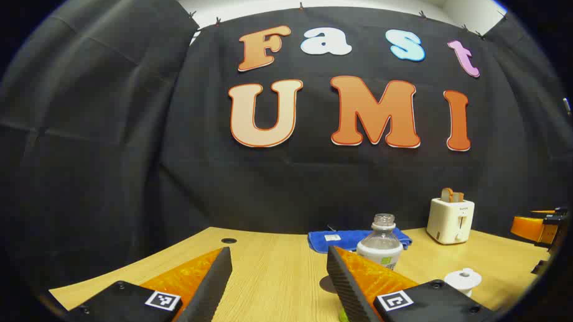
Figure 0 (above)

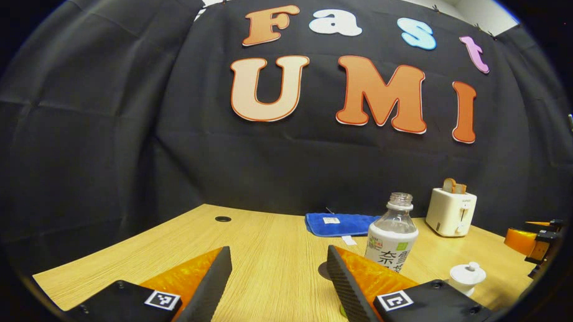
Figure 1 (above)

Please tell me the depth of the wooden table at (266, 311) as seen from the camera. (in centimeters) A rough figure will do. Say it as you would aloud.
twenty-two centimetres
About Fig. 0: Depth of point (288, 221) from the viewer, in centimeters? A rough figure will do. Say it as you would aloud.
eighty-one centimetres
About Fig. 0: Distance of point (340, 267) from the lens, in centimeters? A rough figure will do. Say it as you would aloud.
eleven centimetres
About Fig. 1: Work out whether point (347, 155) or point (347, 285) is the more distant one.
point (347, 155)
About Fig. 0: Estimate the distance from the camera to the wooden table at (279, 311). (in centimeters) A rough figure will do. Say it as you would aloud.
twenty-six centimetres
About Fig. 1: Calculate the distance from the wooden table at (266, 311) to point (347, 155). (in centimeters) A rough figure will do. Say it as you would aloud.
sixty-seven centimetres
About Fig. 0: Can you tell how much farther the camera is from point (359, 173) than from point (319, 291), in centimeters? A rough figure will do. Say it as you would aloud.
forty-five centimetres
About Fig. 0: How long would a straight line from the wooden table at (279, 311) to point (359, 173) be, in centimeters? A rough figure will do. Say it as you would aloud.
sixty-six centimetres
